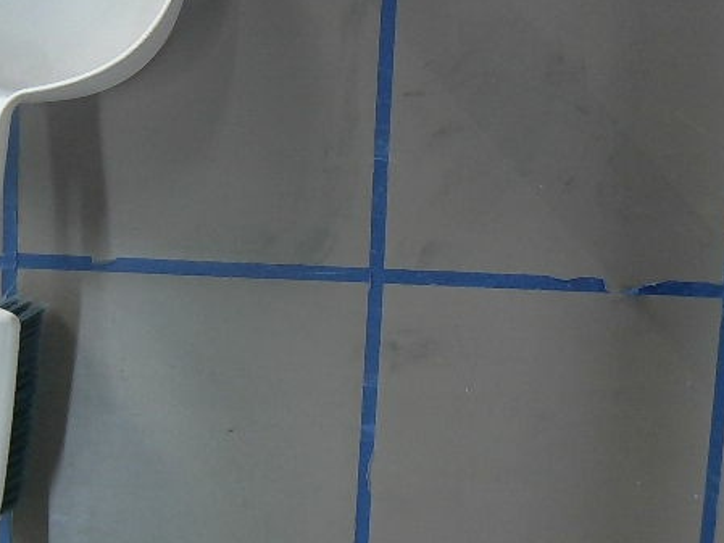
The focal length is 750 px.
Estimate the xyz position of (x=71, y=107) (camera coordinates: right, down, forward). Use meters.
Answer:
(-0.191, -0.108, 0.488)

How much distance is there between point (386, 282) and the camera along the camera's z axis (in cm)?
49.9

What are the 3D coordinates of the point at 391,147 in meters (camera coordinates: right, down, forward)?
(0.019, -0.082, 0.496)

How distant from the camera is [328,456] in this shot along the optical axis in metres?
0.501

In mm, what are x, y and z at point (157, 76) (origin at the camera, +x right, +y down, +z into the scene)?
(-134, -127, 489)

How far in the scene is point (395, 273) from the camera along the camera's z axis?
0.499 meters

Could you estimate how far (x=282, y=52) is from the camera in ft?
1.612

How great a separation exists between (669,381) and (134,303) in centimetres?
36.4

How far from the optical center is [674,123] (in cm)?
50.3

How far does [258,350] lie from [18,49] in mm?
252

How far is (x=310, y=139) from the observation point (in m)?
0.494

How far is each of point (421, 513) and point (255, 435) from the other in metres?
0.125

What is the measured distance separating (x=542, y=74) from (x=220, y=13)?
214mm

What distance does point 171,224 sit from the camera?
492 millimetres

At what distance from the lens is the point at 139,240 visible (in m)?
0.491

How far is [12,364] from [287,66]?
0.256 m

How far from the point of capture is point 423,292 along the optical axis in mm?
500

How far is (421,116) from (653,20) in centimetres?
16.3
